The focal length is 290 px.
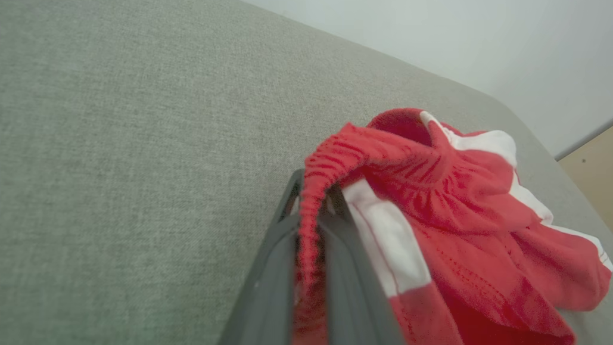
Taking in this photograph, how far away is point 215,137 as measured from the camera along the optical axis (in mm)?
163

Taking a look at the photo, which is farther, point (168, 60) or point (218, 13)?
point (218, 13)

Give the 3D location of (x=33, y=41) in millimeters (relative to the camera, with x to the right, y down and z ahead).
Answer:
(-146, -70, 147)

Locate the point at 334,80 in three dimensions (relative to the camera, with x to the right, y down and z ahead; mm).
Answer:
(27, -86, 268)

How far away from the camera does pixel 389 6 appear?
51.6cm

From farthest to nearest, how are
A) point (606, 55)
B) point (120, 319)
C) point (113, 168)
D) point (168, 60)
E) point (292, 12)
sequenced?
1. point (606, 55)
2. point (292, 12)
3. point (168, 60)
4. point (113, 168)
5. point (120, 319)

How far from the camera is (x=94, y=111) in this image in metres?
0.139

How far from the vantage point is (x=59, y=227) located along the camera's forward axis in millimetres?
107

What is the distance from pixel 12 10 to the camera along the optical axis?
0.504 ft

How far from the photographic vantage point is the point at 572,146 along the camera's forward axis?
105.8cm

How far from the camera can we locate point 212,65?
199 millimetres

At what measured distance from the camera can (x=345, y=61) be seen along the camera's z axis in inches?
12.33

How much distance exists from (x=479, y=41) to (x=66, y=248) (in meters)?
0.760

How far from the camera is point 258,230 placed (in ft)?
0.473

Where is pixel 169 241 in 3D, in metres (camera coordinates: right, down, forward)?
(-0.058, 0.029, 0.123)

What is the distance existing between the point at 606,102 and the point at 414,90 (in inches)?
40.15

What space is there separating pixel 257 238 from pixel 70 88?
120 mm

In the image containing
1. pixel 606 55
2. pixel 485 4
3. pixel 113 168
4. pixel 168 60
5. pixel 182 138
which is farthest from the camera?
pixel 606 55

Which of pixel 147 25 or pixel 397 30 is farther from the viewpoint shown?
pixel 397 30

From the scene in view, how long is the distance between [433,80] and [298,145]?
1.035 ft

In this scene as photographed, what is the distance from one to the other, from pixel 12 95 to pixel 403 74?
36.5 centimetres

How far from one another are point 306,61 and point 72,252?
0.750 feet

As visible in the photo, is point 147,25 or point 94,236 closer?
point 94,236
